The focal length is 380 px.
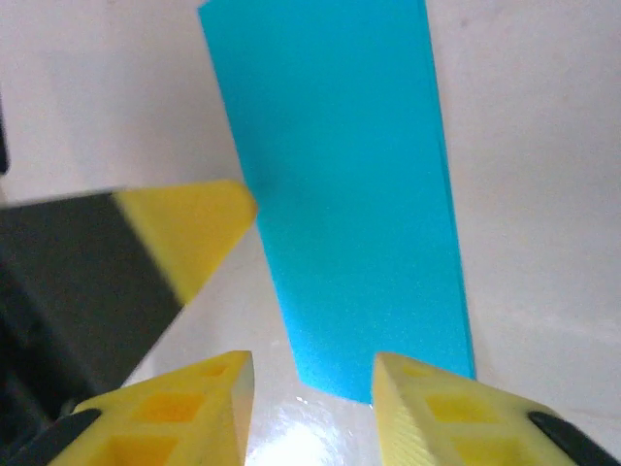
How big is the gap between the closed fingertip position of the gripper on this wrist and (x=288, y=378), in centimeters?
14.8

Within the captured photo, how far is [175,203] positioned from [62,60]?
0.832 feet

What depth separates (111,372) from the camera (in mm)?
98

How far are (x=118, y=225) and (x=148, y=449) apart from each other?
0.056 m

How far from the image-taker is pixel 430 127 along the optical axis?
127 millimetres

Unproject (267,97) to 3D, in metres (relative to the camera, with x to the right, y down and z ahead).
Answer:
(-0.018, -0.059, 0.167)

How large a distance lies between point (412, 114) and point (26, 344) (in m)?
0.135

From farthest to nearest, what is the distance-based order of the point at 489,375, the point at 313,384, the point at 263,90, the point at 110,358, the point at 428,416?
the point at 313,384 → the point at 263,90 → the point at 489,375 → the point at 110,358 → the point at 428,416

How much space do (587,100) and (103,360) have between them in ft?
0.471

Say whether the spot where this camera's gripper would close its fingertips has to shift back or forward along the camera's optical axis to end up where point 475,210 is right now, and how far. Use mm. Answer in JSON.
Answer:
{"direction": "forward", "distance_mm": 33}

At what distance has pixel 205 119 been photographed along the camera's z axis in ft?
0.651

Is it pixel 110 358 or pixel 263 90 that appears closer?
pixel 110 358

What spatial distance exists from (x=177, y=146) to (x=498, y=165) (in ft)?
0.569

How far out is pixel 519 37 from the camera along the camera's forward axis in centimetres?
10.4

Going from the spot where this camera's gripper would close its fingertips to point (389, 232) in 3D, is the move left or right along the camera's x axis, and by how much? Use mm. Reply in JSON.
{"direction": "right", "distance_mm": 31}

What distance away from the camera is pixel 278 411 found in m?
0.251

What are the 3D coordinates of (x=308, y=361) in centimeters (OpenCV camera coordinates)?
(0.0, 7.2, 21.3)

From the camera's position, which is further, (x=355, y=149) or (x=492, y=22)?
(x=355, y=149)

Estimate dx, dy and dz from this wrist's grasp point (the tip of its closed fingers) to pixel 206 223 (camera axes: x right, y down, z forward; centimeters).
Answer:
(-3.1, -3.6, 1.6)

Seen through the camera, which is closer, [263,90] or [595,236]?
[595,236]

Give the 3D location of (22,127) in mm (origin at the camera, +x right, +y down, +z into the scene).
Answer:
(-286, -105, 377)

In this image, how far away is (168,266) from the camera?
10.1cm

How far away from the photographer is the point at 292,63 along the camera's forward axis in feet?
0.501

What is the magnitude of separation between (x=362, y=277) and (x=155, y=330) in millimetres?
93

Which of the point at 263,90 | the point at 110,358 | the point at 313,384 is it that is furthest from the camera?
the point at 313,384

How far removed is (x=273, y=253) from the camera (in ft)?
0.658

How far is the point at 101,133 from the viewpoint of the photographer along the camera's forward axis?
27.5 centimetres
